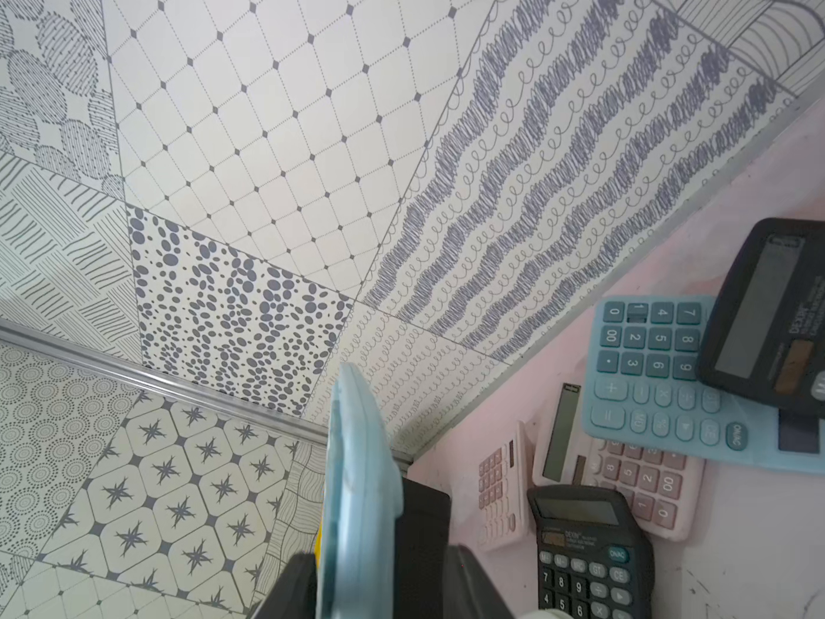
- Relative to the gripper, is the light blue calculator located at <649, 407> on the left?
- No.
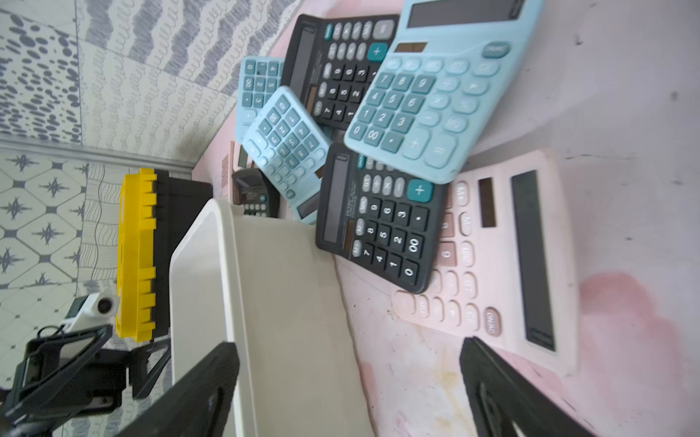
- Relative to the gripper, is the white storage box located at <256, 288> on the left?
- Yes.
